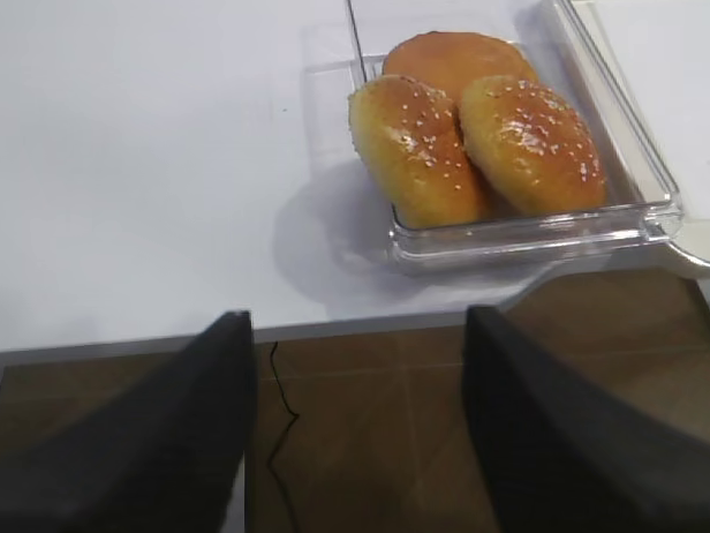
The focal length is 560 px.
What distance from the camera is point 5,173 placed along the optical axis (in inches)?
13.45

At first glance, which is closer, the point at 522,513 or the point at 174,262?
the point at 522,513

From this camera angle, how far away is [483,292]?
0.295 m

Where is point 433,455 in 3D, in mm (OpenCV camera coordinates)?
(143, 342, 1049)

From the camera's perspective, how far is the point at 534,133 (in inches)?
10.34

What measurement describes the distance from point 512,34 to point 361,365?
828mm

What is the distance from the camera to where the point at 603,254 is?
0.277 m

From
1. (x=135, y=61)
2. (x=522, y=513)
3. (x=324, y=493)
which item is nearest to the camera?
(x=522, y=513)

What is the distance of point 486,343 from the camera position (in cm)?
10.3

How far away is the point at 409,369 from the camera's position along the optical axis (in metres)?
1.132

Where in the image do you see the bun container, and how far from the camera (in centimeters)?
[525, 235], 26.0 centimeters

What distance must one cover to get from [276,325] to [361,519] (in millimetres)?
823

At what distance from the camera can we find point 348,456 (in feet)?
3.454

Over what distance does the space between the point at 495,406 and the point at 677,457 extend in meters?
0.038

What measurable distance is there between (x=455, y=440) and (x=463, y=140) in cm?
88.6

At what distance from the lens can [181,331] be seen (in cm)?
28.7

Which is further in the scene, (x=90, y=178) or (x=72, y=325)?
(x=90, y=178)

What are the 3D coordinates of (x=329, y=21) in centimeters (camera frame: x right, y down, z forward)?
(-1.9, -18.2, 41.3)

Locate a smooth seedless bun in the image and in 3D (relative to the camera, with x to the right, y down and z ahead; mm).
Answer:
(457, 60), at (59, -120, 325)
